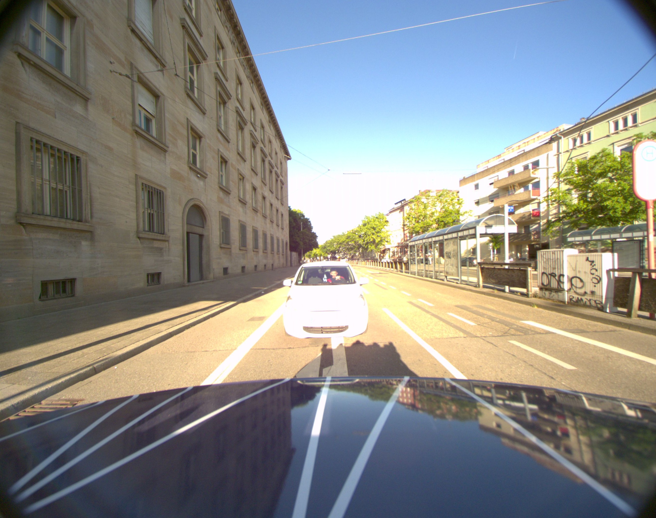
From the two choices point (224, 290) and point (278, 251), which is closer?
point (224, 290)

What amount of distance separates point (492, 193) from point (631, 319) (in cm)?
3961

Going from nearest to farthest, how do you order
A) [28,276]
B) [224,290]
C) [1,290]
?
[1,290], [28,276], [224,290]

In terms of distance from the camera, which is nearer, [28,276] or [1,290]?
[1,290]

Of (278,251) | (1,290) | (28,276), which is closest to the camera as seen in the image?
(1,290)

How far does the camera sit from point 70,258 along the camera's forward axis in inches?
260

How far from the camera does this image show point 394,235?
6753cm

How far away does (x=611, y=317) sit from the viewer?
5.20 m

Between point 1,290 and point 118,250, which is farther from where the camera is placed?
point 118,250

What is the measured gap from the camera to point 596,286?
210 inches

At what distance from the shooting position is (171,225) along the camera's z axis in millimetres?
10855

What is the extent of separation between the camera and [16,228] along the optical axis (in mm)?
5418

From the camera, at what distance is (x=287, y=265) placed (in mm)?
39704

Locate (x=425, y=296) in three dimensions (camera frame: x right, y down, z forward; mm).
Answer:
(3939, 1408, 9435)

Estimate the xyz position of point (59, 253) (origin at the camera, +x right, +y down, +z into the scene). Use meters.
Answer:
(-7.44, -0.22, 6.35)

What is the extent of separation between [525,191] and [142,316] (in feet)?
134

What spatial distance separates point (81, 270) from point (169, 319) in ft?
10.9

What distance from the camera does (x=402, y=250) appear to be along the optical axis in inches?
2494

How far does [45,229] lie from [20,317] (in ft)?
7.25

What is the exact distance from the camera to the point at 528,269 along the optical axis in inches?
271

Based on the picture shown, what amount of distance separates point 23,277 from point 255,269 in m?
17.2

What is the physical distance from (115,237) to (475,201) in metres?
46.9

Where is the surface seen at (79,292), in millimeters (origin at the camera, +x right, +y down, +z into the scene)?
(-7405, 901, 6819)
